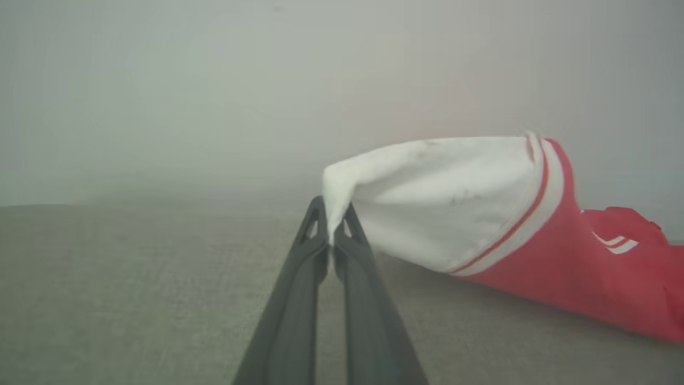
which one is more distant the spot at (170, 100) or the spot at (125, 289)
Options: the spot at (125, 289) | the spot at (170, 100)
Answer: the spot at (170, 100)
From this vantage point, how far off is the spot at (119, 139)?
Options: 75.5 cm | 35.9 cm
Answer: 35.9 cm
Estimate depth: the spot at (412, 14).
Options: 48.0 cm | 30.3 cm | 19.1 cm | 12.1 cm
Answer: 30.3 cm
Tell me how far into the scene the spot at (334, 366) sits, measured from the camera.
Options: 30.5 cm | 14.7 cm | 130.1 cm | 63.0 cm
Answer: 14.7 cm
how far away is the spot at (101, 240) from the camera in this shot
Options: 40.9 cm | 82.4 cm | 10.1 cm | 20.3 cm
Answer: 20.3 cm
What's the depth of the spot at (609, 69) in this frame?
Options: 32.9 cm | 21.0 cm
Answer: 32.9 cm
